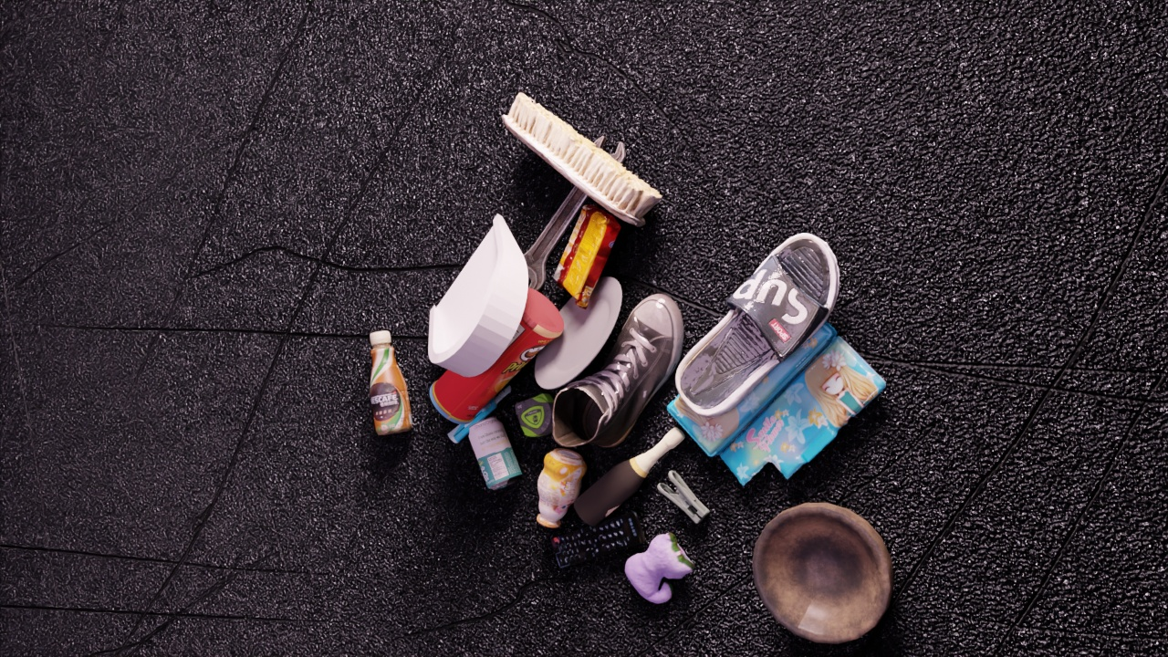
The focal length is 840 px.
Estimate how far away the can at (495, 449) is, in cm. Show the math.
Opposite edges: (481, 420), (506, 486)
True size parallel to the image plane ~ 10.5 cm
Size in pixels = sqrt((506 - 481)**2 + (486 - 420)**2) = 71 px
Distance = focal length * true size / size in pixels = 840 * 10.5 / 71 = 124.2 cm
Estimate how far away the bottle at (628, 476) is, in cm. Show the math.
Opposite edges: (579, 517), (681, 431)
True size parallel to the image plane ~ 18.3 cm
Size in pixels = sqrt((681 - 579)**2 + (517 - 431)**2) = 133 px
Distance = focal length * true size / size in pixels = 840 * 18.3 / 133 = 115.6 cm
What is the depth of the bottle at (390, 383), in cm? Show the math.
Opposite edges: (377, 330), (395, 433)
True size parallel to the image plane ~ 16.9 cm
Size in pixels = sqrt((395 - 377)**2 + (433 - 330)**2) = 105 px
Distance = focal length * true size / size in pixels = 840 * 16.9 / 105 = 135.2 cm
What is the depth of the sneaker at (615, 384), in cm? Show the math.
Opposite edges: (679, 309), (557, 443)
True size parallel to the image plane ~ 24.2 cm
Size in pixels = sqrt((679 - 557)**2 + (443 - 309)**2) = 181 px
Distance = focal length * true size / size in pixels = 840 * 24.2 / 181 = 112.3 cm
